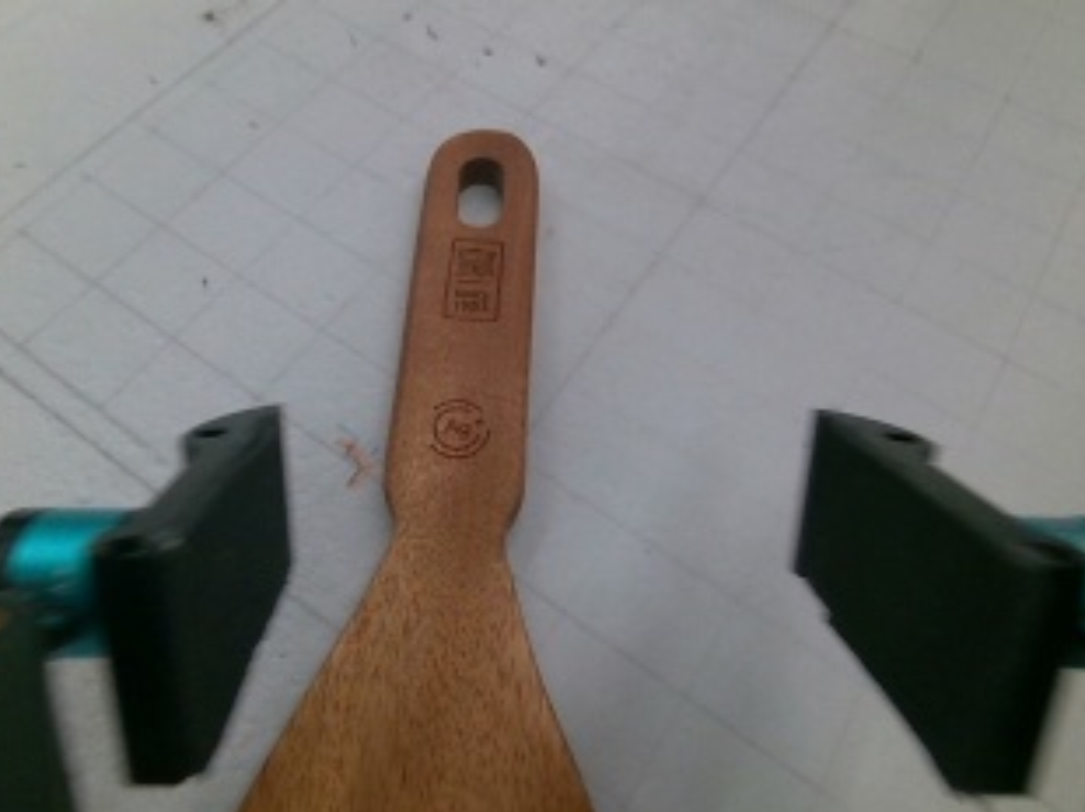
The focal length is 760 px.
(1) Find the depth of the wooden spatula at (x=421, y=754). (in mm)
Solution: Close to 116 mm.
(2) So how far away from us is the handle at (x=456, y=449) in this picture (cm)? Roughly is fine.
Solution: That's 14 cm.
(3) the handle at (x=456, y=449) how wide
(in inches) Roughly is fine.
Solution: 1 in or so.
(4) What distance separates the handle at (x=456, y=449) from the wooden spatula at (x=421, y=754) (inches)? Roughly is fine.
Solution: It's about 2 in.
